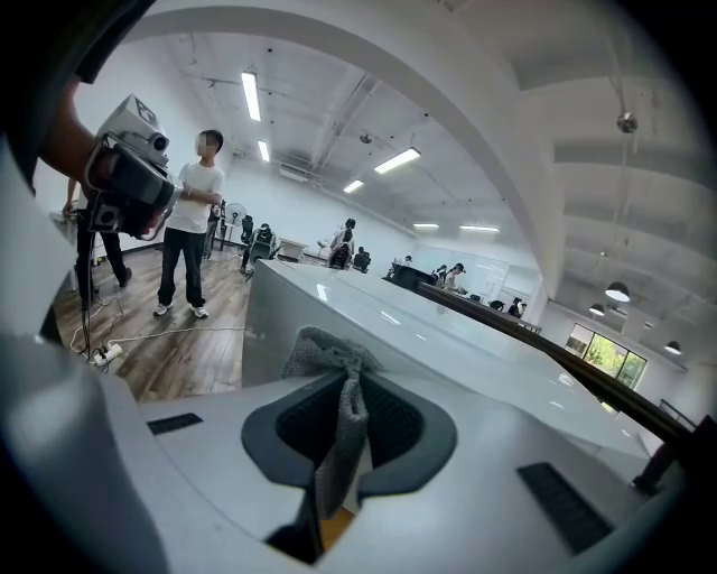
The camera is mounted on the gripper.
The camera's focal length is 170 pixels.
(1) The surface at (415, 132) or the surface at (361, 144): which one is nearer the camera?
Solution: The surface at (415, 132)
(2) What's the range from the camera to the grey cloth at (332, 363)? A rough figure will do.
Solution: 11cm
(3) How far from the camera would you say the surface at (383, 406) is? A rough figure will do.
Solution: 8cm
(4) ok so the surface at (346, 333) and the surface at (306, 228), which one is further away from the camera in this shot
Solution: The surface at (306, 228)
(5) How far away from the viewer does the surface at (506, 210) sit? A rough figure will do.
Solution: 345cm
